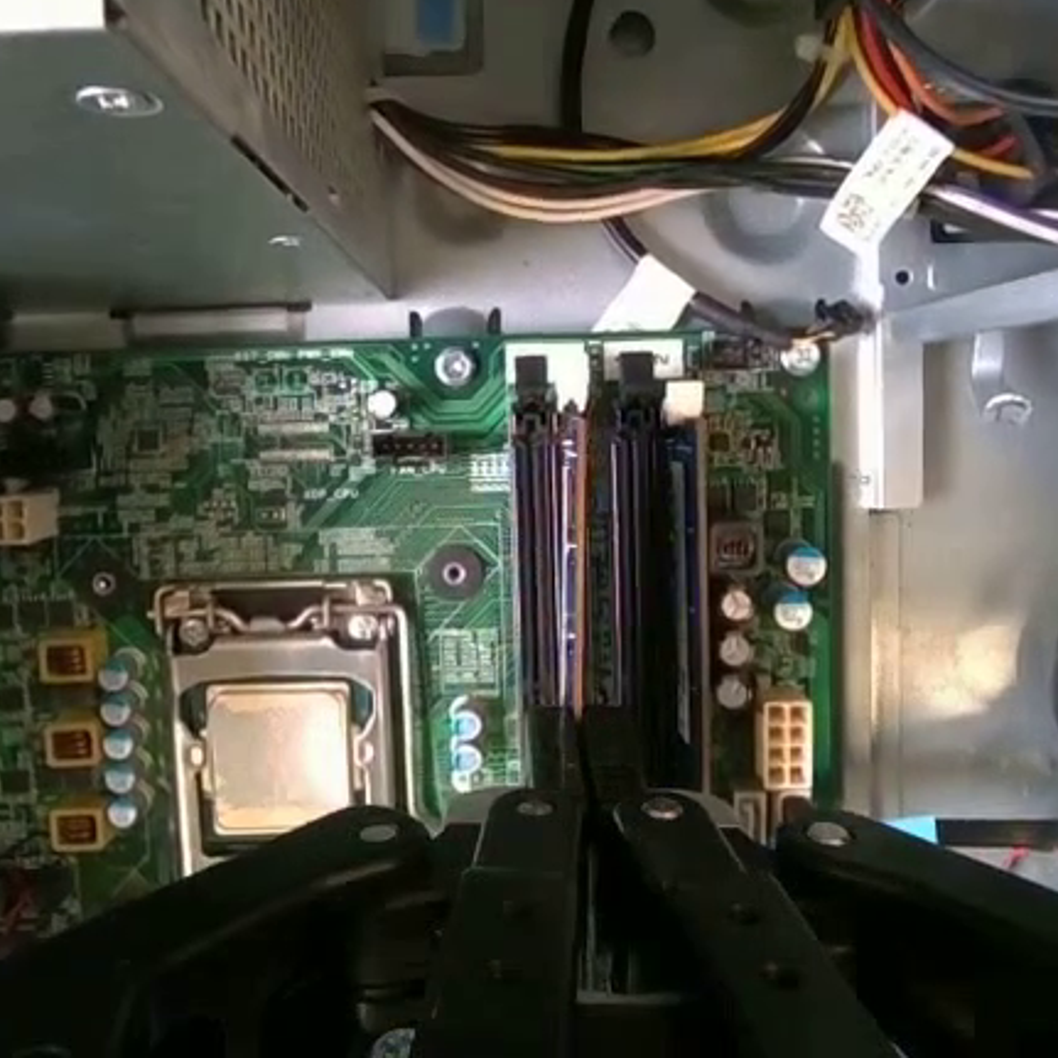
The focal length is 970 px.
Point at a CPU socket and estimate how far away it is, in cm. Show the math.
Pixel: (288, 666)
Opposite edges: (174, 730), (411, 704)
Apparent size = sqrt((411 - 174)^2 + (730 - 704)^2) = 238 px
True size ≈ 5.1 cm
Depth = focal length * true size / apparent size = 970 * 5.1 / 238 = 20.8 cm
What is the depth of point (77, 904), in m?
0.212
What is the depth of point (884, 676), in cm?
22.3
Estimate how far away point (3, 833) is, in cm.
21.1
